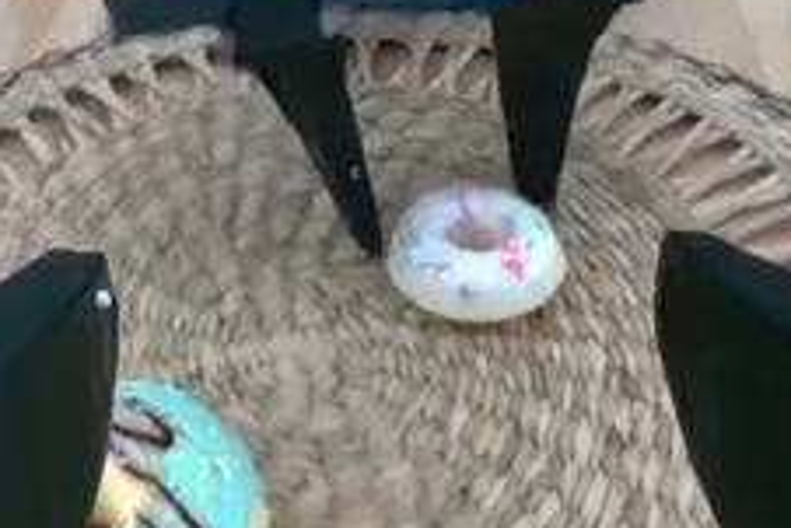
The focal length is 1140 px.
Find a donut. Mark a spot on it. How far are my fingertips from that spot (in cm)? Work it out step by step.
Where the fingertips would meet: at (401, 290), depth ~ 10.9 cm
Donut: at (477, 260), depth ~ 30.3 cm
Forward = object depth - fingertip depth = 30.3 - 10.9 = 19.4 cm
Right of the fingertips ~ 3.9 cm
Down from the fingertips ~ 2.5 cm
Distance = sqrt(forward**2 + right**2 + down**2) = sqrt(19.4**2 + 3.9**2 + 2.5**2) = 19.9 cm
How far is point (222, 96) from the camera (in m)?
0.41
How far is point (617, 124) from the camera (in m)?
0.38
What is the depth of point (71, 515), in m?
0.09
